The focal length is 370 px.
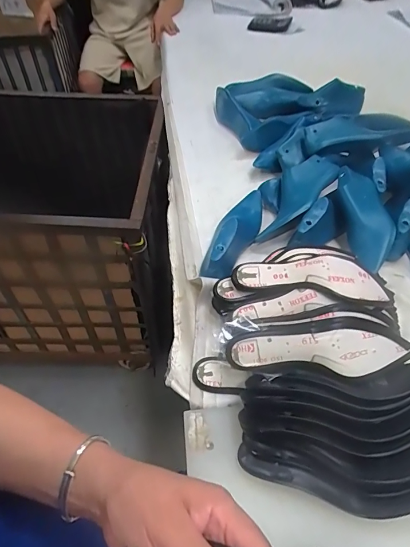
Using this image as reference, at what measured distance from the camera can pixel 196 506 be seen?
25.2cm

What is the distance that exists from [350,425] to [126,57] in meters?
2.24

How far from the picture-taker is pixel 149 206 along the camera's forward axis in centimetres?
98.0

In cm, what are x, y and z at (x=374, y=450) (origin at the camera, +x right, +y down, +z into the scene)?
(19.7, 20.6, 43.6)

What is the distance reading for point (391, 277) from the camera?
2.256 ft

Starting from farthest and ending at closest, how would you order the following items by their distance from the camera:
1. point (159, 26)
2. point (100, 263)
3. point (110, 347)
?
1. point (159, 26)
2. point (110, 347)
3. point (100, 263)

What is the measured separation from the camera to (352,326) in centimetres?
48.3

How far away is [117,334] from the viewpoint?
118.8cm

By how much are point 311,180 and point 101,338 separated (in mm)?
821

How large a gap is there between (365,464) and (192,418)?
22.1 cm

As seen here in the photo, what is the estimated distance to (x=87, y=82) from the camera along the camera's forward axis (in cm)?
214.5

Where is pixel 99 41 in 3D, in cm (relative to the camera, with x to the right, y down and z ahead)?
(-56.4, -123.7, 199.9)

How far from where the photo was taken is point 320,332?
0.48 m

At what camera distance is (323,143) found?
2.713ft

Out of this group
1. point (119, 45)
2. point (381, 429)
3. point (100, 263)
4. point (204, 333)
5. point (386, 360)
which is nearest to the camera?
point (381, 429)

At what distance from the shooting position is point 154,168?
3.298 ft

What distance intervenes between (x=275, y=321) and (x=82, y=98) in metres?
1.07

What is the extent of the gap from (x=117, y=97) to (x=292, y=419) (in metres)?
1.19

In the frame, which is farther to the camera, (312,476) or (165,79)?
(165,79)

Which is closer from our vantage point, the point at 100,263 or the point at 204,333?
the point at 204,333

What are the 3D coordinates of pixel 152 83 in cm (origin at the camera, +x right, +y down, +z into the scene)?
(-27.0, -97.6, 193.0)

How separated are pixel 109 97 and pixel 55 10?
1095 mm

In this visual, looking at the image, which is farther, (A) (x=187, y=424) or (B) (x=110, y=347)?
(B) (x=110, y=347)
